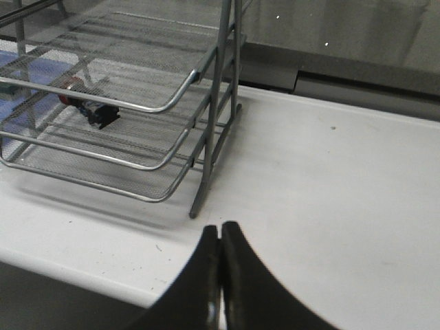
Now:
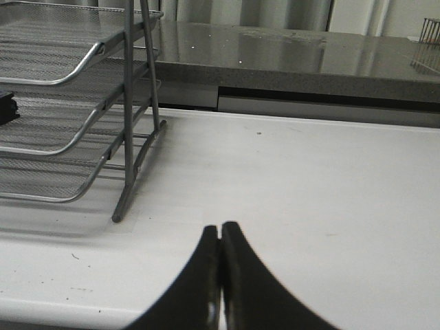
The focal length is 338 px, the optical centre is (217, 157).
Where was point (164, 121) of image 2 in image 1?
[240, 105]
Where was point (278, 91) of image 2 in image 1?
[363, 81]
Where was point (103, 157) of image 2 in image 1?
[187, 164]
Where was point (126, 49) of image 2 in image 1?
[217, 63]
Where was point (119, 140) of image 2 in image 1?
[202, 145]
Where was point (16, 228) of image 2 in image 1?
[112, 212]
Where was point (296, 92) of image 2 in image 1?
[382, 85]
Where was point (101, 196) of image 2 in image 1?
[180, 188]
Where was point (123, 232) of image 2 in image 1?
[197, 229]
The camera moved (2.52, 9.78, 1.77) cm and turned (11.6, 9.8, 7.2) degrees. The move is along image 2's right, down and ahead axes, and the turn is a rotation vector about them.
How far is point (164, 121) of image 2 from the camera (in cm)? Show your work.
Match in image 1: (240, 105)
Lens distortion: small
Corrected for the turn = (240, 105) rotated by (-11.6, -9.8, -7.2) degrees = (180, 175)
Shift in y = 175 - 121 = 54 px
Pixels from centre = 175 - 157 = 18 px
Depth = (focal length * move down - pixels from centre * move ahead) / shift = (338 * 9.78 - 18 * 1.77) / 54 = (3305.64 - 31.86) / 54 = 3273.78 / 54 = 60.6 cm
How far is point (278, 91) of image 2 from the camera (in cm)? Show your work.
Match in image 1: (363, 81)
Lens distortion: small
Corrected for the turn = (363, 81) rotated by (-11.6, -9.8, -7.2) degrees = (290, 140)
Shift in y = 140 - 91 = 49 px
Pixels from centre = 140 - 157 = -17 px
Depth = (focal length * move down - pixels from centre * move ahead) / shift = (338 * 9.78 - (-17) * 1.77) / 49 = (3305.64 - (-30.09)) / 49 = 3335.73 / 49 = 68.1 cm
